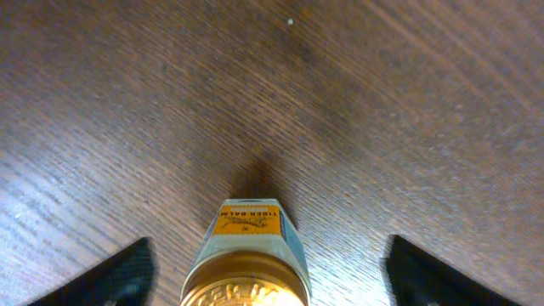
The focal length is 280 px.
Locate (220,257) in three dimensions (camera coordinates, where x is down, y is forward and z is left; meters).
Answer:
(0.029, 0.077, 0.015)

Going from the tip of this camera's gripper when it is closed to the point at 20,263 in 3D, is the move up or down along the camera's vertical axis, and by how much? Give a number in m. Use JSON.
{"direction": "down", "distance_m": 0.019}

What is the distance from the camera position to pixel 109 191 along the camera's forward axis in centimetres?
12.4

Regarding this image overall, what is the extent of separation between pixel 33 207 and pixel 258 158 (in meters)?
0.106

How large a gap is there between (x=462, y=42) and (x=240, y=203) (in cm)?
11.1

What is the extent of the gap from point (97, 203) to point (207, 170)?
0.054 m

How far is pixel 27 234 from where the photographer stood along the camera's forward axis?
0.128 metres

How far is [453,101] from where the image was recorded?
11.5 centimetres

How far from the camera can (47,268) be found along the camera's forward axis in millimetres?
133

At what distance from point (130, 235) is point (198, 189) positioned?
0.133 feet

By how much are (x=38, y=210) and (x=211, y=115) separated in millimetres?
93

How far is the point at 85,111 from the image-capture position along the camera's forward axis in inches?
4.54

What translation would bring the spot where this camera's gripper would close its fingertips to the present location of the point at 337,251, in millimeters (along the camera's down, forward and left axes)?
(13, 36, -32)

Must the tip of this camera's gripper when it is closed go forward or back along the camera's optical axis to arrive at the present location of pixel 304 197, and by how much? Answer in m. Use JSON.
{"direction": "forward", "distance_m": 0.030}

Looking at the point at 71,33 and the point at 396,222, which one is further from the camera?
the point at 396,222

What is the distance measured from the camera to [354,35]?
10.9 cm

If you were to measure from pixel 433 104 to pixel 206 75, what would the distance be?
3.77 inches

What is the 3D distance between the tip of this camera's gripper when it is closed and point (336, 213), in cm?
4.4

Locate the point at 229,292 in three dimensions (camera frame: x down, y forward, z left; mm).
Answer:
(37, 73, 12)

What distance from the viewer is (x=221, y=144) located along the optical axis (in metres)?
0.119

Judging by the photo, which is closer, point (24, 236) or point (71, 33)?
point (71, 33)

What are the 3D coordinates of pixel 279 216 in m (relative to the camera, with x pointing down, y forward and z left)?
(0.024, 0.106, -0.002)

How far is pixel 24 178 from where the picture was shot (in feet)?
0.399

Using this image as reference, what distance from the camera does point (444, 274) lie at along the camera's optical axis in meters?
0.066
